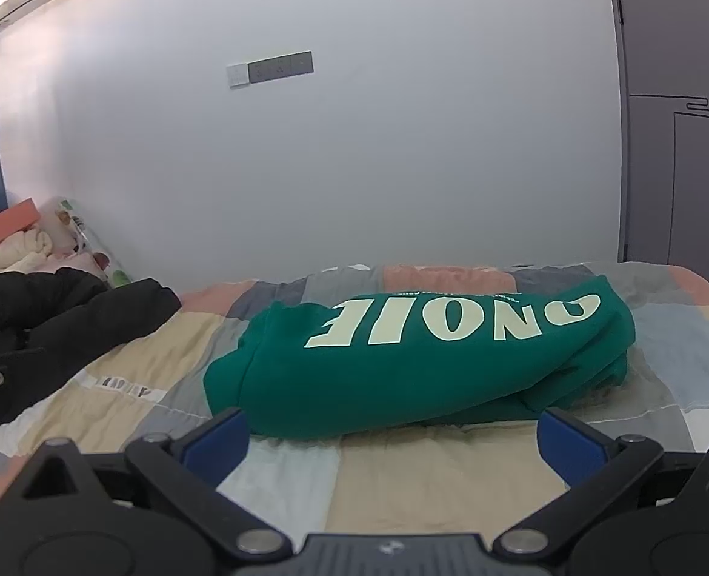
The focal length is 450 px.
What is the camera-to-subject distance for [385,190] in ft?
5.966

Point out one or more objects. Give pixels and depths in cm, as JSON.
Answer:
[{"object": "black jacket", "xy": [11, 330], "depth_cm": 74.4}]

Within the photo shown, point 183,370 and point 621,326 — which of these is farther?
point 183,370

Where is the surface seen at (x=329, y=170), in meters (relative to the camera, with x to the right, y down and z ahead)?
(-0.104, -0.482, 1.803)

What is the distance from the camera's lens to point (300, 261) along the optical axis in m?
1.963

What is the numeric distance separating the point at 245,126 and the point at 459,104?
34.29 inches

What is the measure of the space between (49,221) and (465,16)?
208.6 cm

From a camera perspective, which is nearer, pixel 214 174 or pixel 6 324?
pixel 6 324

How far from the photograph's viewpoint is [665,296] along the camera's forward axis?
2.094 ft

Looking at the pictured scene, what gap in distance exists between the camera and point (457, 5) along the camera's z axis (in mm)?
1501

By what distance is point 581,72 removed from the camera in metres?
1.550

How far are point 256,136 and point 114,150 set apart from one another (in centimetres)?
70.9

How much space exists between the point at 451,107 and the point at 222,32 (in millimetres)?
1003

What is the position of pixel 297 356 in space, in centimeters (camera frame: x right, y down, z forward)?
(-6.1, 7.3, 47.5)

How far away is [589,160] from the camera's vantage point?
1.689 m

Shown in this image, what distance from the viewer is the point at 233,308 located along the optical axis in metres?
0.865

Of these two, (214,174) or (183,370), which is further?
(214,174)

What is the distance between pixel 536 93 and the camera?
1609 millimetres
